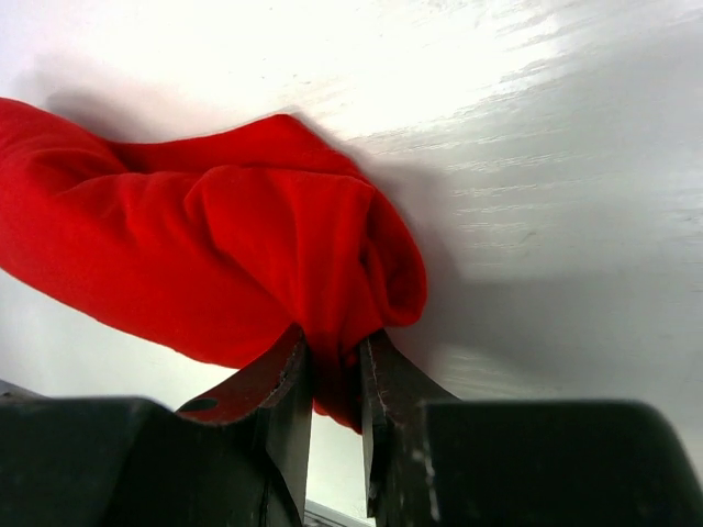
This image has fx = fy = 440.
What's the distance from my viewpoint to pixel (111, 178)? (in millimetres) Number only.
160

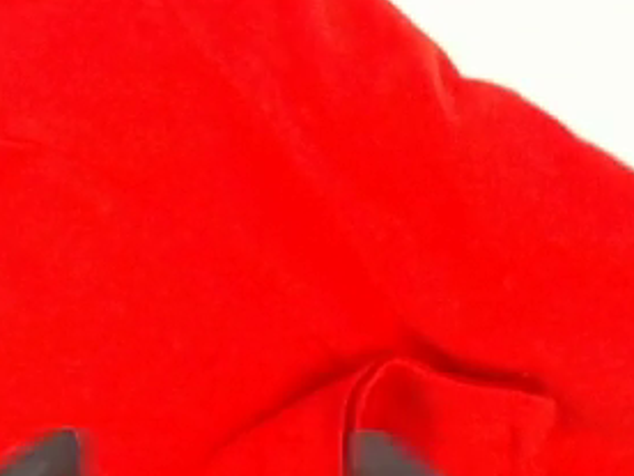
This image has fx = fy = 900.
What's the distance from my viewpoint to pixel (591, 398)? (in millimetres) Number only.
221

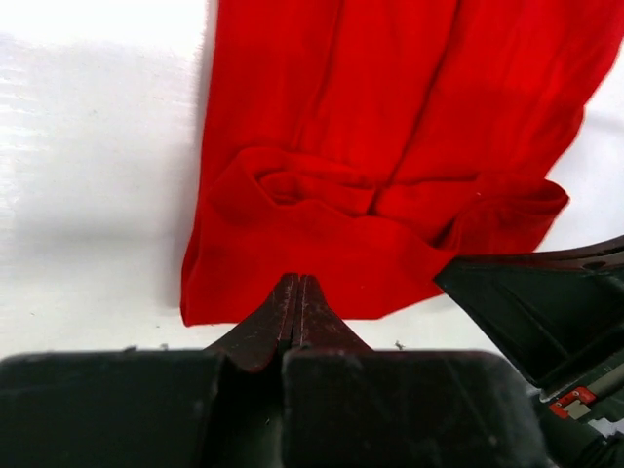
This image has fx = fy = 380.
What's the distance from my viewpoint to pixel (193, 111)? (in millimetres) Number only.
152

